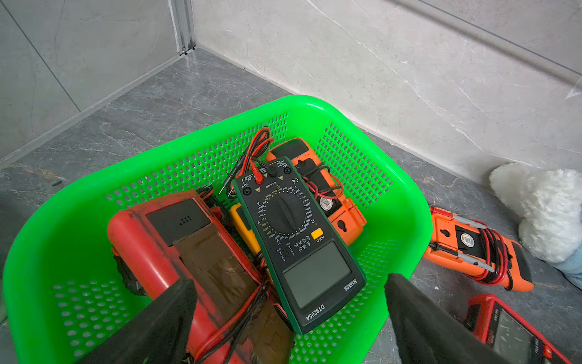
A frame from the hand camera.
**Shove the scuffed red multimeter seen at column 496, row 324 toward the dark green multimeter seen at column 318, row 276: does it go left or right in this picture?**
Left

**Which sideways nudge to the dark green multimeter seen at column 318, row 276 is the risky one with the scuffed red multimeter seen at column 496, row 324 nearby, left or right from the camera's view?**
Right

